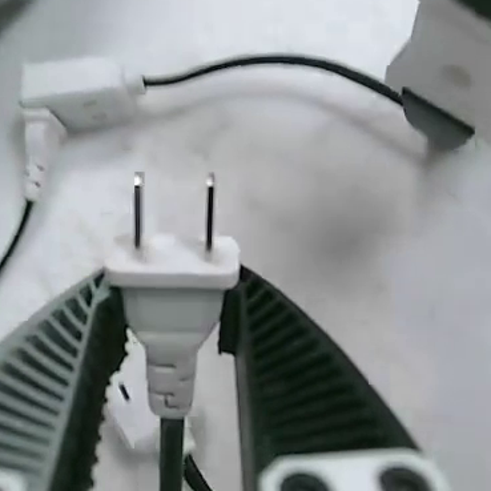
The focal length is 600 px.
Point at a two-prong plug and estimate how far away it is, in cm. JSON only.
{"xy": [172, 278], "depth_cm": 11.5}
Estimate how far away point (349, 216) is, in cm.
21.7
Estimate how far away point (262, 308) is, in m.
0.111
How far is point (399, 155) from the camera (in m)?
0.223
